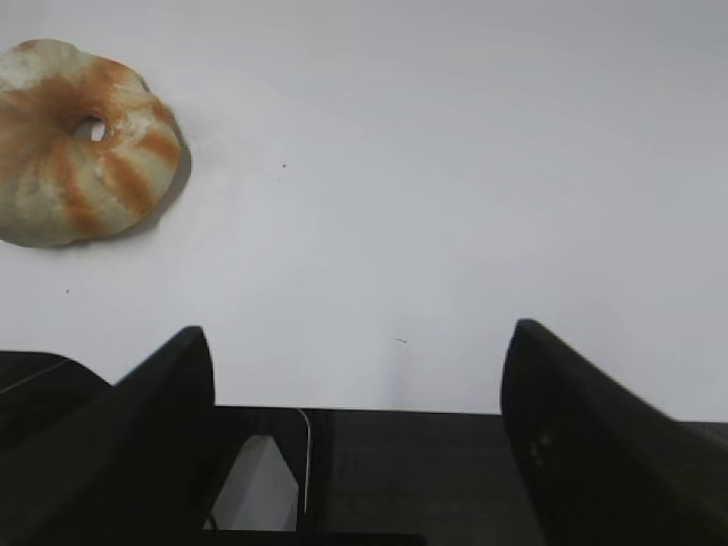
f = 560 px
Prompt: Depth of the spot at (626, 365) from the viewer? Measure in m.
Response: approx. 0.287 meters

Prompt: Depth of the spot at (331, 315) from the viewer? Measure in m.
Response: approx. 0.287 meters

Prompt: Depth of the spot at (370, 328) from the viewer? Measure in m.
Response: approx. 0.287 meters

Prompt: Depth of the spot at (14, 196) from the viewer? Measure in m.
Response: approx. 0.243 meters

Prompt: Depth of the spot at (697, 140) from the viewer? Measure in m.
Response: approx. 0.294 meters

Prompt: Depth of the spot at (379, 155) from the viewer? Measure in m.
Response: approx. 0.292 meters

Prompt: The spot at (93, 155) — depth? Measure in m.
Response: approx. 0.255 meters

